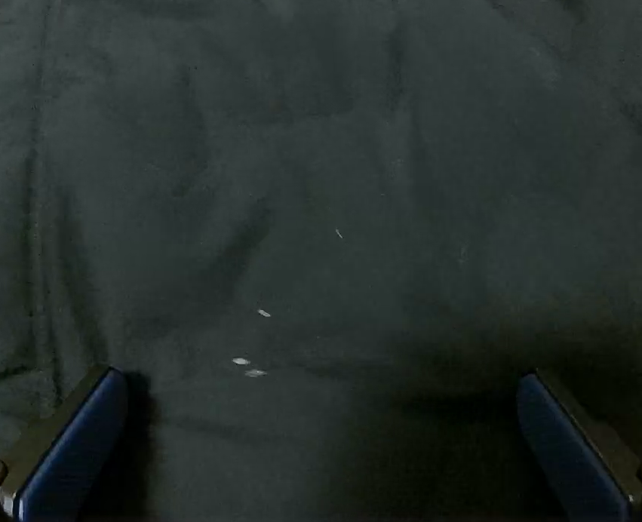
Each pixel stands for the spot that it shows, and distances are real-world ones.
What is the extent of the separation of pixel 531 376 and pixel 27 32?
0.743ft

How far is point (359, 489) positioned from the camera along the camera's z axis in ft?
0.339

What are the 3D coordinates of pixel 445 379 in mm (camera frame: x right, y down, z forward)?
(32, 30, 114)

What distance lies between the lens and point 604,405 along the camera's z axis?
0.111m

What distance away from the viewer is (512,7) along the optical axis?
180 millimetres

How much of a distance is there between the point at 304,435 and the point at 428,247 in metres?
0.061

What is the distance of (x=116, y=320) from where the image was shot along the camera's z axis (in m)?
0.109

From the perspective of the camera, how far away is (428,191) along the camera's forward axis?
137 mm

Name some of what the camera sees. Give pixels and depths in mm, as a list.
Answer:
- jacket (255,167): 134 mm

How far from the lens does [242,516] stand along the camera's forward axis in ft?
0.326

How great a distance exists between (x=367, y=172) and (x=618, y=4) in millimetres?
160

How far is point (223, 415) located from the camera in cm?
10.9

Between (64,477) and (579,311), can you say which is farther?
(579,311)

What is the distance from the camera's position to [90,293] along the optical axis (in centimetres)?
11.0

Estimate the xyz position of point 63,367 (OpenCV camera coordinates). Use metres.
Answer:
(-0.063, 0.027, 0.101)

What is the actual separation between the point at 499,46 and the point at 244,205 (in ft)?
0.407

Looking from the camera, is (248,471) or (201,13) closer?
(248,471)

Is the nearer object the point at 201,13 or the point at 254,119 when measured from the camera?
the point at 254,119
